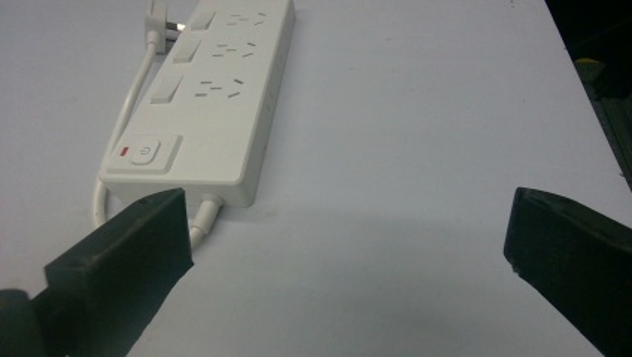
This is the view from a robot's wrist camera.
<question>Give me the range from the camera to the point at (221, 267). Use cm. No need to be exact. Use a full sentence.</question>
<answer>From the look of it, the point at (221, 267) is 17 centimeters from the camera.</answer>
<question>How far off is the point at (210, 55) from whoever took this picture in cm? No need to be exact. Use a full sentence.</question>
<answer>The camera sees the point at (210, 55) at a depth of 24 centimeters.</answer>
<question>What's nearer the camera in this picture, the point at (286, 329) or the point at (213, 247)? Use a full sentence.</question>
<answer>Of the point at (286, 329) and the point at (213, 247), nearest the camera position is the point at (286, 329).</answer>
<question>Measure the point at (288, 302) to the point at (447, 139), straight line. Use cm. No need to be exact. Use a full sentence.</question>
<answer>From the point at (288, 302) to the point at (447, 139) it is 14 centimeters.</answer>
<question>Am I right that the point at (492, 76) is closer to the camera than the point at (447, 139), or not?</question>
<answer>no</answer>
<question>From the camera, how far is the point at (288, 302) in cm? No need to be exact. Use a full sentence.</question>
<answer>The depth at the point at (288, 302) is 16 centimeters.</answer>
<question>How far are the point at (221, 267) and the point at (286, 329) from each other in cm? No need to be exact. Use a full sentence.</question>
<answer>The point at (221, 267) and the point at (286, 329) are 5 centimeters apart.</answer>
